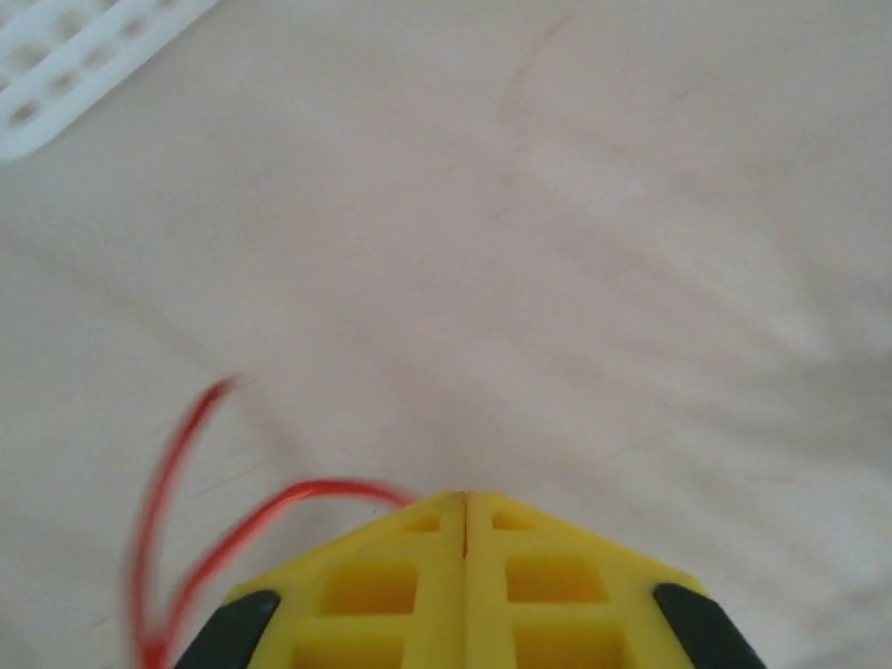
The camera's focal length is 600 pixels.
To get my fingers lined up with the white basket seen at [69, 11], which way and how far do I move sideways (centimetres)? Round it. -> left: 8 cm
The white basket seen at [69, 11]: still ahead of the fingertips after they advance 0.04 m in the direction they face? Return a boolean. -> true
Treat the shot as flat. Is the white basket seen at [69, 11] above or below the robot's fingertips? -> above
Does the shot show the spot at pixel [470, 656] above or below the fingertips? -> below
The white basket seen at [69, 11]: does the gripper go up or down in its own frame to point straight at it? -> up
